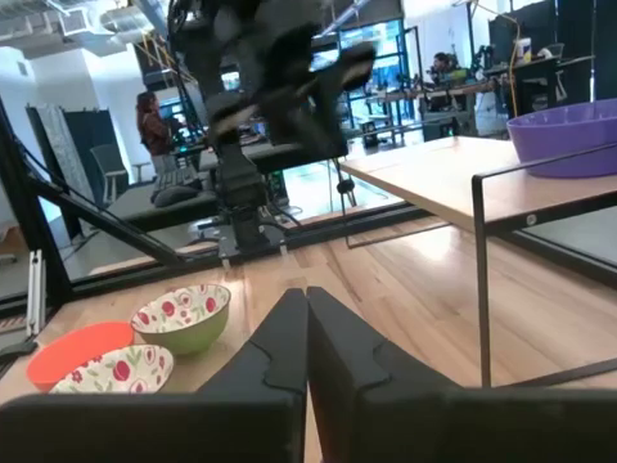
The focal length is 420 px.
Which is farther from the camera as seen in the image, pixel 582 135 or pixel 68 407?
pixel 582 135

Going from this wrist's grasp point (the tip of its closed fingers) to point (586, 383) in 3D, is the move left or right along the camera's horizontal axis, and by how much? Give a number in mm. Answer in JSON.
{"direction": "right", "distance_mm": 221}

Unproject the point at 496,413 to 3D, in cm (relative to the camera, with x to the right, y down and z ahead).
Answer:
(1.6, 1.6, 3.8)

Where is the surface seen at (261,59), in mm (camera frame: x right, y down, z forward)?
(-43, -155, 381)

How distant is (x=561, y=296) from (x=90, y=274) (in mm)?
753

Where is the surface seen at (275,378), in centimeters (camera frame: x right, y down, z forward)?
(-0.5, 2.2, 6.2)

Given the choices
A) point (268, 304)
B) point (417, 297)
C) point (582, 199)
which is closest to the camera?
point (582, 199)

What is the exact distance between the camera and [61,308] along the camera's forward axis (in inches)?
27.39

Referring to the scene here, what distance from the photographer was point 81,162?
362.5 cm

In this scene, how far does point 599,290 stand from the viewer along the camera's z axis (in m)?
0.48

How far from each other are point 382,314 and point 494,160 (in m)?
0.21

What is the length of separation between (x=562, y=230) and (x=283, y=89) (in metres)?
0.44

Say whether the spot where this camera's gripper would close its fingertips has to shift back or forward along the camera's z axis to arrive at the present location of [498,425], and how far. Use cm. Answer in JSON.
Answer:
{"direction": "back", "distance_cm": 7.1}

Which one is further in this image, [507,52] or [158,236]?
[507,52]

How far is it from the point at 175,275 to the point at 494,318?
0.51 metres

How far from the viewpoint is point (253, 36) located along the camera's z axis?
0.38 meters

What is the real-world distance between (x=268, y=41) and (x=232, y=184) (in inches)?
14.14

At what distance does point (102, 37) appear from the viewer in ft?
12.65

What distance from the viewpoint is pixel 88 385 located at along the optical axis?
37.6 cm

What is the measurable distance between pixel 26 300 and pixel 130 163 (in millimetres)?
3735

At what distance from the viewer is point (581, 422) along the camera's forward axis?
0.04 m

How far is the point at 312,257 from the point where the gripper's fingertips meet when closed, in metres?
0.60

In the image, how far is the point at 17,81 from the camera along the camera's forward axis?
3666 millimetres

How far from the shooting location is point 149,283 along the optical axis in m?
0.72

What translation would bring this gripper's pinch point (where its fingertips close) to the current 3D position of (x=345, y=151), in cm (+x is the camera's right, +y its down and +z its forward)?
(3.1, -9.1, 27.2)

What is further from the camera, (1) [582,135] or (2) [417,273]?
(2) [417,273]

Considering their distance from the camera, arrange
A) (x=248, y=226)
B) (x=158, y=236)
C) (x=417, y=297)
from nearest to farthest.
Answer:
1. (x=417, y=297)
2. (x=248, y=226)
3. (x=158, y=236)
